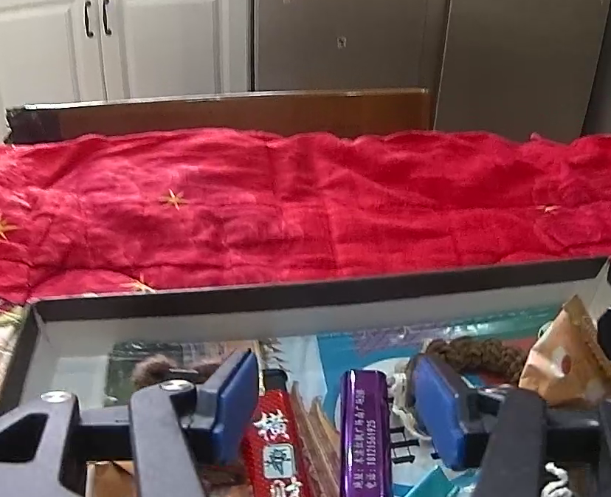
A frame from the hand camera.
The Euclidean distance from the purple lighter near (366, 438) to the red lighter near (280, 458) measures 3.8 centimetres.
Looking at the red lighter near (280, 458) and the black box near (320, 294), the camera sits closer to the red lighter.
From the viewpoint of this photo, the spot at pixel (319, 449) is 22.8 centimetres away.
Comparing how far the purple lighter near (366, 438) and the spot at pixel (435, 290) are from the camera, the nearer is the purple lighter near (366, 438).
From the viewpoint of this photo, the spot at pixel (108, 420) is 9.7 centimetres away.
